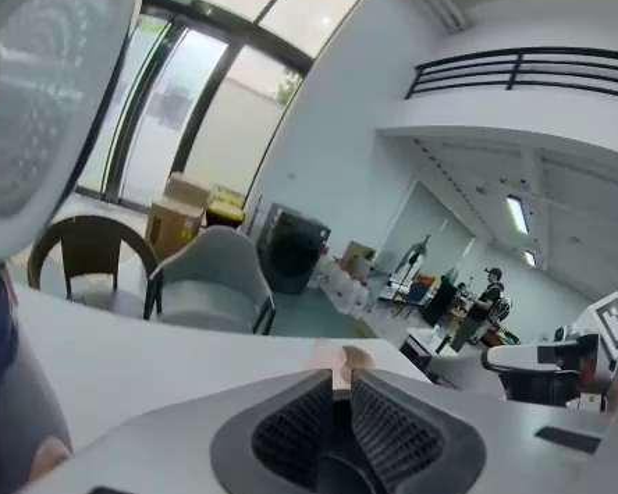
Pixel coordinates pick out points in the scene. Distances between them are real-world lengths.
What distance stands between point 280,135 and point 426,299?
289.10 inches

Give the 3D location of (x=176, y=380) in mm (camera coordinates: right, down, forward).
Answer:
(-421, 392, 538)

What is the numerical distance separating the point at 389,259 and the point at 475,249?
5085 mm

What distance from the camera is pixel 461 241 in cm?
771.0

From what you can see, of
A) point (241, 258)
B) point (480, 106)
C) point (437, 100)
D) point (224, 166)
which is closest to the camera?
point (241, 258)

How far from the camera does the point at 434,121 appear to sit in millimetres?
3280

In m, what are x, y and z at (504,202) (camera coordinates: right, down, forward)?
(5.741, -1.512, 4.759)

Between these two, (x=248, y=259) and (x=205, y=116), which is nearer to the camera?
(x=248, y=259)

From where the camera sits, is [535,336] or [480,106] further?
[535,336]

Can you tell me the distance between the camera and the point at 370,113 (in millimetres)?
4847

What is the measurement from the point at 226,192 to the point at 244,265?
12.206ft

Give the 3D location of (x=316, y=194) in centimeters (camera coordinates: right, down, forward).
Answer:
(17.2, -129.6, 517.3)

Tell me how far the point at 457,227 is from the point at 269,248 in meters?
7.69

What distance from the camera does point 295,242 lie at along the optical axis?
141.23 inches

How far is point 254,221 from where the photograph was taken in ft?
14.59

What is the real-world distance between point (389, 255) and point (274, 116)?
519.5 centimetres

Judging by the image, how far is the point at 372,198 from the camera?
5741 mm

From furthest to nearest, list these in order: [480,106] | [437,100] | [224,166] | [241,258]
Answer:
[224,166]
[437,100]
[480,106]
[241,258]

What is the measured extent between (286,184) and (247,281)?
3578mm

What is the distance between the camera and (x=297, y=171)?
4839mm

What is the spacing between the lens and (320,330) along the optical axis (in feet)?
11.16

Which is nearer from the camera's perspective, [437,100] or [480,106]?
[480,106]

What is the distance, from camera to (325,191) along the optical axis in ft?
17.11
